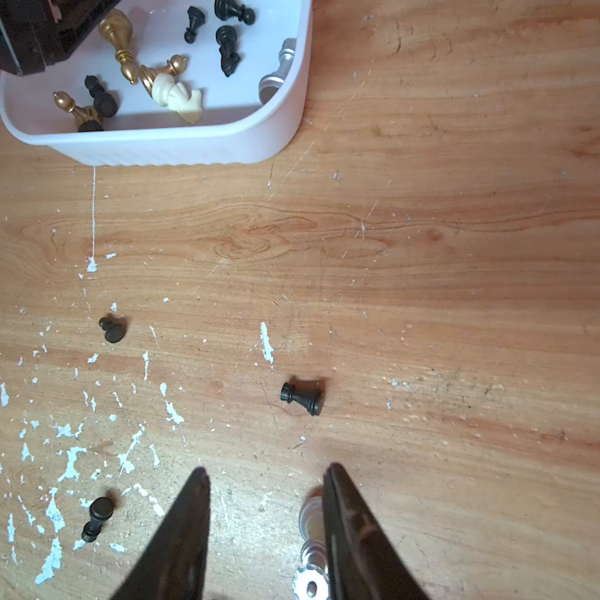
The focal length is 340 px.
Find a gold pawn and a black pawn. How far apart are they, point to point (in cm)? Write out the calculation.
Gold pawn: at (174, 67), depth ≈ 28.9 cm
Black pawn: at (191, 32), depth ≈ 29.5 cm
Difference across the image ≈ 3.5 cm
Depth difference = 29.5 - 28.9 = 0.6 cm
Straight-line distance = √(difference across the image² + depth difference²) = √(3.5² + 0.6²) = 3.6 cm
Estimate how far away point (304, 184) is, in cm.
25.8
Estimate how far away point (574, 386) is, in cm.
19.7
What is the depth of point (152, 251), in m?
0.29
